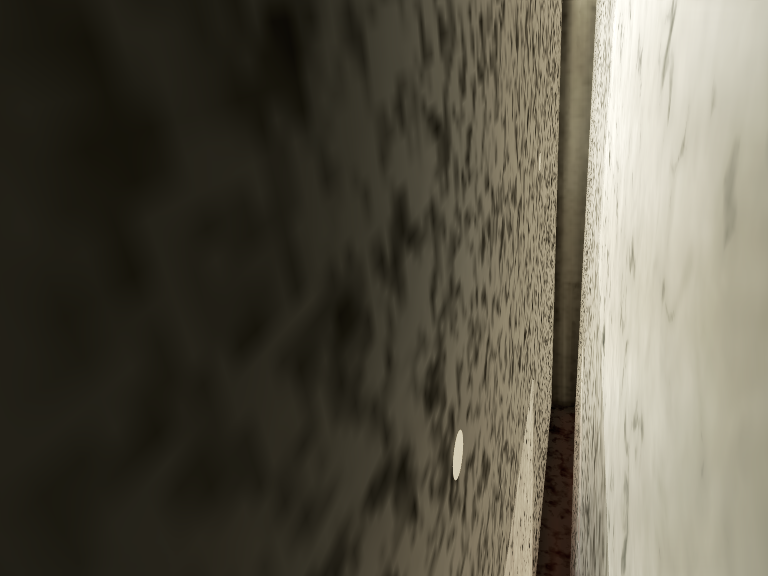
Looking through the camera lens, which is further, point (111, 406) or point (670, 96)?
point (670, 96)

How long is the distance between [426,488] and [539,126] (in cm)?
85.6

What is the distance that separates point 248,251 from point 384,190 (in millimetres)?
101

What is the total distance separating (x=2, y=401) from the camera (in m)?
0.08

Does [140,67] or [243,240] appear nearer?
[140,67]

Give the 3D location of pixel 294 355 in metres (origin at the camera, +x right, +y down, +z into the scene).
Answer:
(-0.026, 0.019, 0.155)

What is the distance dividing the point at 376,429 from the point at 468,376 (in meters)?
0.21

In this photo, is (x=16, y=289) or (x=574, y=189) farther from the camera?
(x=574, y=189)

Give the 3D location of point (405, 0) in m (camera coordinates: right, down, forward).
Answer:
(0.009, -0.126, 0.236)

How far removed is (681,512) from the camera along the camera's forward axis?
0.12 m

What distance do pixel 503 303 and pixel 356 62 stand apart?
17.97 inches

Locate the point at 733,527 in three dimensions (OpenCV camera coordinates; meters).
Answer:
(0.054, 0.037, 0.083)

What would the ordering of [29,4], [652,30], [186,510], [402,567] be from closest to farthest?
[29,4], [186,510], [652,30], [402,567]

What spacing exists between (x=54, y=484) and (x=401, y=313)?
0.18 meters

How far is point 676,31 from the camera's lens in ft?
0.52

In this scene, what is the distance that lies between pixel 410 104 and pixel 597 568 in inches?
14.09

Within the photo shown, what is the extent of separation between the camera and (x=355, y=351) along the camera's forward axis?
0.653 feet

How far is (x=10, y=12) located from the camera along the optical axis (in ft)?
0.24

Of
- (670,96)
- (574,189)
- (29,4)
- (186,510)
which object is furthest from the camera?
(574,189)

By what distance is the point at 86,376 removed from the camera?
8.9 cm

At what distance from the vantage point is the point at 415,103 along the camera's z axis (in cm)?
25.7

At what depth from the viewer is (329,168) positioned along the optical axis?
0.17 meters

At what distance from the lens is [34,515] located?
0.08m
